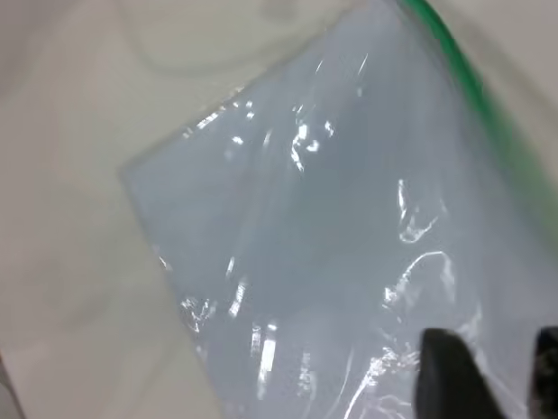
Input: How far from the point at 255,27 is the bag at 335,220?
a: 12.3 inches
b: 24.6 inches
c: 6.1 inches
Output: c
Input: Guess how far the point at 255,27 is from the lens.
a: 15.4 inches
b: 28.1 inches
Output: a
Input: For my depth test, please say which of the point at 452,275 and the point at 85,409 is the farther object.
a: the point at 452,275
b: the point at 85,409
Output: b
